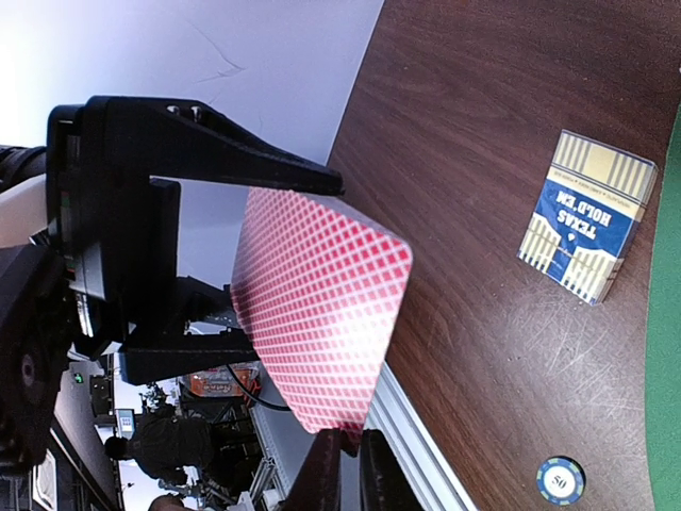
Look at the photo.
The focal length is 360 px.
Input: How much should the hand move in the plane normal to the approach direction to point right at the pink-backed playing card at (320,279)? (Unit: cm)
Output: left by 0.8 centimetres; up by 4.3 centimetres
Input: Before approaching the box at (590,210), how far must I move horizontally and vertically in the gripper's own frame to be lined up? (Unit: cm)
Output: right by 14.2 centimetres; up by 3.8 centimetres
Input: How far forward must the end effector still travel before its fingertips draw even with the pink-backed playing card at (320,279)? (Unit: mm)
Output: 20 millimetres
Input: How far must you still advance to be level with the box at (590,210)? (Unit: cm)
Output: 11.2 centimetres
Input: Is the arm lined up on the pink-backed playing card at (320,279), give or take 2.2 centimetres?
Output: no
